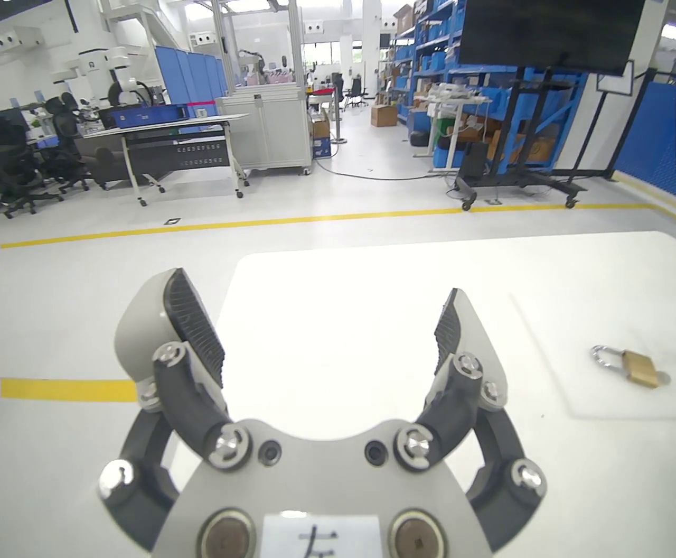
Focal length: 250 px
which nearer the surface at (x=232, y=127) or the surface at (x=477, y=251): the surface at (x=477, y=251)
depth to the surface at (x=293, y=55): 2.5 m
the surface at (x=128, y=163) camera depth: 2.5 m
camera-to-surface at (x=114, y=303) distance: 1.5 m
distance from camera to the surface at (x=216, y=72): 6.6 m
the surface at (x=557, y=239) camera distance: 0.5 m
